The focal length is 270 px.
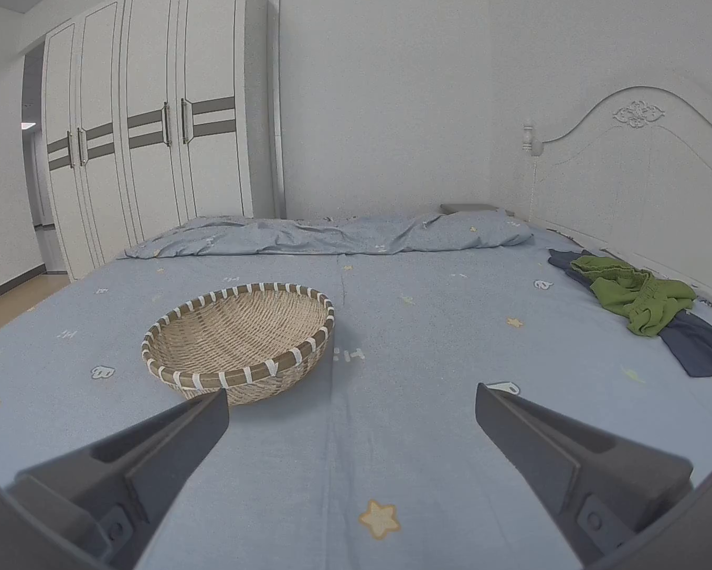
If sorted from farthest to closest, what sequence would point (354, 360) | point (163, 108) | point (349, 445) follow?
1. point (163, 108)
2. point (354, 360)
3. point (349, 445)

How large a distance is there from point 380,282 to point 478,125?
1.738 meters

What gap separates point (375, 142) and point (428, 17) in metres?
1.035

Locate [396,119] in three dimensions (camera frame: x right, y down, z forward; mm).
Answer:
(284, -1121, 1645)

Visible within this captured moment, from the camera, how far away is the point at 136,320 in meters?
0.490

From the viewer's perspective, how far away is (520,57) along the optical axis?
44.90 inches

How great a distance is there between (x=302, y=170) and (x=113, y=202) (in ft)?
4.092

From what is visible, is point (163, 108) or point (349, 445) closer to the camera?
point (349, 445)

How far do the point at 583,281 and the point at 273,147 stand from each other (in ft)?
5.990

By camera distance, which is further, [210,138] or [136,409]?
[210,138]

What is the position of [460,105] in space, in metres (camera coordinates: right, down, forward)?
(0.758, -1.266, 1.616)

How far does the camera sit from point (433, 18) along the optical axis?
133.3cm

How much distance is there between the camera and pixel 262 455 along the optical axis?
0.262 metres

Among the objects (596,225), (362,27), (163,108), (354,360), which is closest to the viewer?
(354,360)

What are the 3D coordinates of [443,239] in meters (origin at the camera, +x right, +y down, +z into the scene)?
(0.308, -0.158, 0.926)

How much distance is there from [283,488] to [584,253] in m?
1.107

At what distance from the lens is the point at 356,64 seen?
1477mm

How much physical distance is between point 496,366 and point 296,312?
13.67 inches

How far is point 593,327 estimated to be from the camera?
1.468 ft

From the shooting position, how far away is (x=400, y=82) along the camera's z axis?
5.050ft

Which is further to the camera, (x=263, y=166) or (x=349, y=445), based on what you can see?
(x=263, y=166)

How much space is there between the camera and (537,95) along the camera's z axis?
1104 millimetres

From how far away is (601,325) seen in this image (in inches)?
17.59
